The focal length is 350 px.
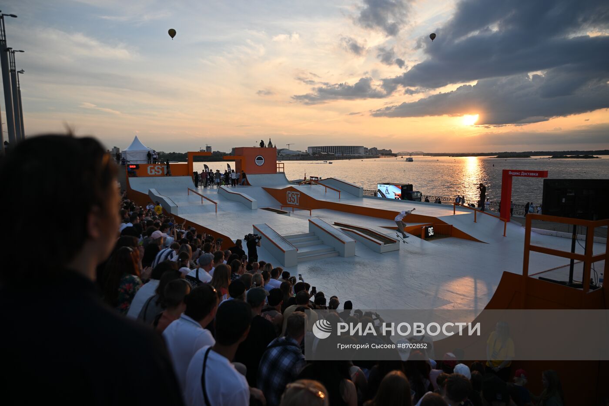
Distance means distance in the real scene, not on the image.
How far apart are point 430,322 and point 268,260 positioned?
5.55m

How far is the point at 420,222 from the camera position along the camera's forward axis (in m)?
17.3

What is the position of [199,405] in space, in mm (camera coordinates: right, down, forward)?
(-609, 1168, 2035)

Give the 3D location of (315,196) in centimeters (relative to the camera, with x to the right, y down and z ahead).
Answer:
(72, -44, 2389)

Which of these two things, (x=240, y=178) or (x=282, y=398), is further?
(x=240, y=178)

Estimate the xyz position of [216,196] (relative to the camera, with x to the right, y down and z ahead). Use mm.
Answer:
(-5804, -432, 23328)

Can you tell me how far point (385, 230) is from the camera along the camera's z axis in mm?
15203

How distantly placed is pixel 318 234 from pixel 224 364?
37.3ft

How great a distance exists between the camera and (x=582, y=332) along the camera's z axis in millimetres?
5191

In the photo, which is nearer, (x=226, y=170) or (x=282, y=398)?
(x=282, y=398)

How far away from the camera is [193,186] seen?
26.3 metres

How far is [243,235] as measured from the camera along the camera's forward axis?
44.6ft

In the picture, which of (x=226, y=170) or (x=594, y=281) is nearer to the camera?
(x=594, y=281)

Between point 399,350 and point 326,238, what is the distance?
8.10 meters

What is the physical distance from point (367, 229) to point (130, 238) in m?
10.7

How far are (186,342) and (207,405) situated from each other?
1.60ft

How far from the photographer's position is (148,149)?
28.8m

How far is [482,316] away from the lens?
6297 millimetres

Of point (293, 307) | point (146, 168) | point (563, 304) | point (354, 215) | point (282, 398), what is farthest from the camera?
point (146, 168)

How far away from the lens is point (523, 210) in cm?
2800

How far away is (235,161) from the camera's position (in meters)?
30.1

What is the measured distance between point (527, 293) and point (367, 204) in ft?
51.6

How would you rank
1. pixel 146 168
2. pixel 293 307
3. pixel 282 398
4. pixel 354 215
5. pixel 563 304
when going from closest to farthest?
pixel 282 398 < pixel 293 307 < pixel 563 304 < pixel 354 215 < pixel 146 168
